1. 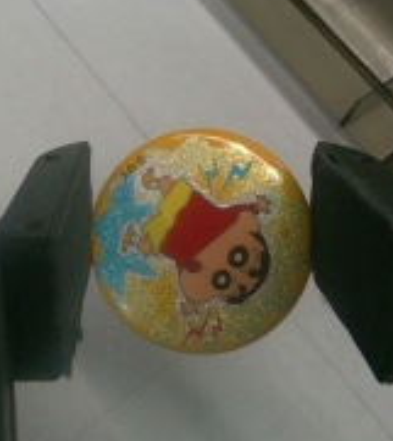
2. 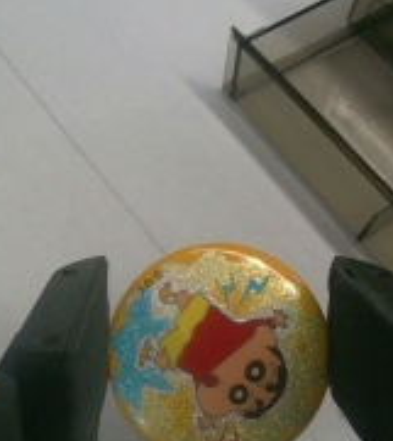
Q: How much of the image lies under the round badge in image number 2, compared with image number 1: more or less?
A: Less.
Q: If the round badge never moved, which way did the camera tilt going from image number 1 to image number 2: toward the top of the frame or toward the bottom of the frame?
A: Toward the top of the frame.
